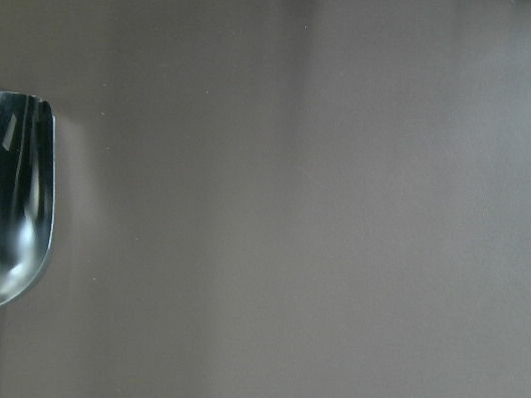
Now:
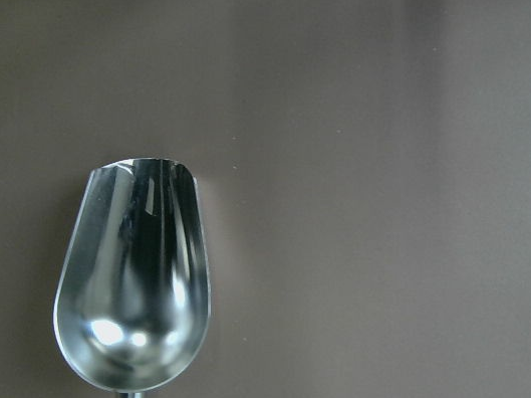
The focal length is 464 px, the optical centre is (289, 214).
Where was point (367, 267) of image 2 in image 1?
[220, 225]
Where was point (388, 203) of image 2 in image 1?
[246, 167]
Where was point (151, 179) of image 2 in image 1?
[13, 115]
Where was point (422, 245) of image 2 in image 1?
[272, 210]
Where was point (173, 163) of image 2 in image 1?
[38, 100]
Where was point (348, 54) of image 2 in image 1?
[224, 19]
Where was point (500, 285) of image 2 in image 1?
[339, 256]
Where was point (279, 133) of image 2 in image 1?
[149, 85]
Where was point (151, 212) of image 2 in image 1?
[8, 148]
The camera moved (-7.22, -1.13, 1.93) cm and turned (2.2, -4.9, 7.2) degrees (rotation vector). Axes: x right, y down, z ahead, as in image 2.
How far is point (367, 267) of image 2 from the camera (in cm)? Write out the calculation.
Same point in image 1: (220, 225)
Lens distortion: small
With the camera's turn undone = (220, 225) rotated by (-2.2, 4.9, -7.2) degrees = (263, 249)
Disparity in x = 263 - 367 = -104 px
Pixels from centre = 263 - 289 = -26 px
Depth = (focal length × move right - pixels from centre × move ahead) / disparity = (464 × (-7.22) - (-26) × 1.93) / (-104) = (-3350.08 - (-50.18)) / (-104) = -3299.9 / (-104) = 31.7 cm
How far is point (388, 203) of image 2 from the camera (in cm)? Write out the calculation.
Same point in image 1: (246, 167)
Lens distortion: small
With the camera's turn undone = (246, 167) rotated by (-2.2, 4.9, -7.2) degrees = (281, 188)
Disparity in x = 281 - 388 = -107 px
Pixels from centre = 281 - 289 = -8 px
Depth = (focal length × move right - pixels from centre × move ahead) / disparity = (464 × (-7.22) - (-8) × 1.93) / (-107) = (-3350.08 - (-15.44)) / (-107) = -3334.64 / (-107) = 31.2 cm
